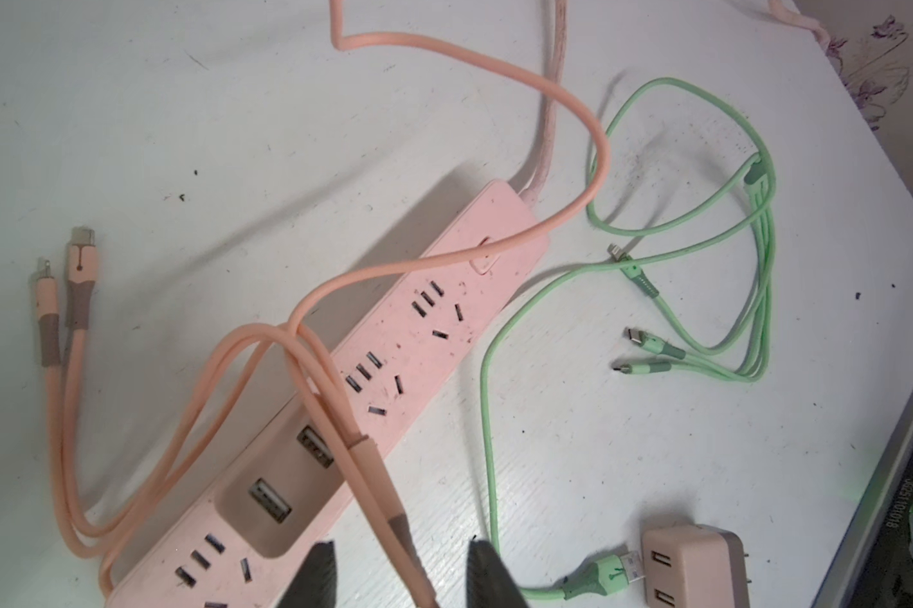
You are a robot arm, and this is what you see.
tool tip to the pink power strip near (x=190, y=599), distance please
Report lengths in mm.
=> ~98 millimetres
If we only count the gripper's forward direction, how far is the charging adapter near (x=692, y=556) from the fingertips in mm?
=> ~84 millimetres
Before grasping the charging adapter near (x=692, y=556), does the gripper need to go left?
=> no
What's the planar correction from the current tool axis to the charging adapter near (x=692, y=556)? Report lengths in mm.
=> 148 millimetres to the right, 114 millimetres down
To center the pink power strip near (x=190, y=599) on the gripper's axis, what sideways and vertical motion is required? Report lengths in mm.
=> 73 millimetres to the left, 59 millimetres down
